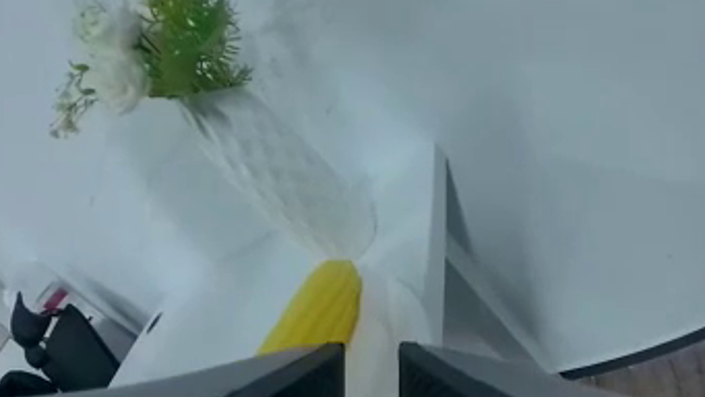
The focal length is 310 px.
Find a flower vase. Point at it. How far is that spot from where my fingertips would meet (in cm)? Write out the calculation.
Where the fingertips would meet: at (354, 337), depth ~ 10.7 cm
Flower vase: at (269, 162), depth ~ 23.7 cm
Forward = object depth - fingertip depth = 23.7 - 10.7 = 13.0 cm
Right of the fingertips ~ -7.4 cm
Down from the fingertips ~ -7.5 cm
Total distance = sqrt(forward**2 + right**2 + down**2) = sqrt(13.0**2 + (-7.4)**2 + (-7.5)**2) = 16.7 cm
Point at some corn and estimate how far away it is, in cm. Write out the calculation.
Position in the image: (319, 313)
Opposite edges: (291, 299), (350, 338)
Apparent size = sqrt((350 - 291)**2 + (338 - 299)**2) = 71 px
Actual size ~ 4.7 cm
Distance = focal length * actual size / apparent size = 310 * 4.7 / 71 = 20.5 cm
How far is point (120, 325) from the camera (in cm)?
129.4
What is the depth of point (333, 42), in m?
0.306
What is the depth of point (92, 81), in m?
0.159
